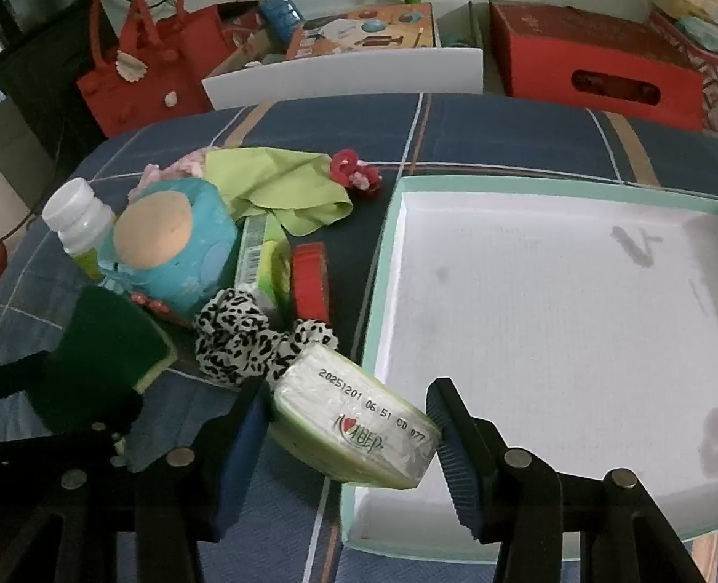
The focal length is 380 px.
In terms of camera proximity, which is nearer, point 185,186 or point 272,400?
point 272,400

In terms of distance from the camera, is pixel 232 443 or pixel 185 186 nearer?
pixel 232 443

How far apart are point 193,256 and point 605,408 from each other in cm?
25.2

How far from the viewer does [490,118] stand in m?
0.34

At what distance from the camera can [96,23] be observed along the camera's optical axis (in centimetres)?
41.4

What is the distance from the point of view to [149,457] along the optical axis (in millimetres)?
201

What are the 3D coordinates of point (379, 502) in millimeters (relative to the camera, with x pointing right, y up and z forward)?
(11, -107, 170)

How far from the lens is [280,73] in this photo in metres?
0.45

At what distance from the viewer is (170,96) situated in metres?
0.51

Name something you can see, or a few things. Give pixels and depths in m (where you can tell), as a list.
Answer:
- glossy film-wrapped tissue pack [357, 424]
- smooth matt white tray [572, 332]: 0.200 m

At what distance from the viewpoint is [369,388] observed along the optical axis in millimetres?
105

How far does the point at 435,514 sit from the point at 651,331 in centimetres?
17.1

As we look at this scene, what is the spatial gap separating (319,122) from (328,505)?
0.36m

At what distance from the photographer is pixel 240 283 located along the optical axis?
211 mm

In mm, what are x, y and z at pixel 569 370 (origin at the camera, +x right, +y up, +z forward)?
(120, -45, 189)

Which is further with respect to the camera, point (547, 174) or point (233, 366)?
point (547, 174)

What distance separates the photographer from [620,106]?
0.39 m

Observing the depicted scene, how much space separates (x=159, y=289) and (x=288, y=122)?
0.925 feet
